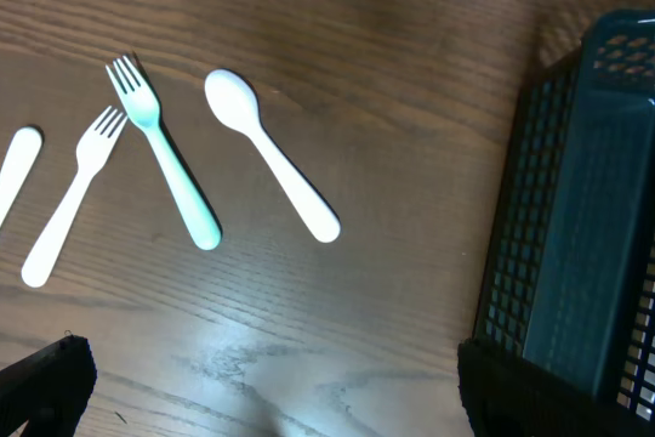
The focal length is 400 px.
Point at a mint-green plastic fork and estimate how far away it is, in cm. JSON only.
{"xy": [131, 85], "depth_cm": 30.7}
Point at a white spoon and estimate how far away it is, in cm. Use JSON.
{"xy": [232, 97], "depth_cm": 30.4}
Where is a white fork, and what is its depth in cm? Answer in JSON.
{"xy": [102, 134], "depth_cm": 31.1}
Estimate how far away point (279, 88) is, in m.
0.306
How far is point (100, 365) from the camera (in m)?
0.327
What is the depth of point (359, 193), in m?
0.309
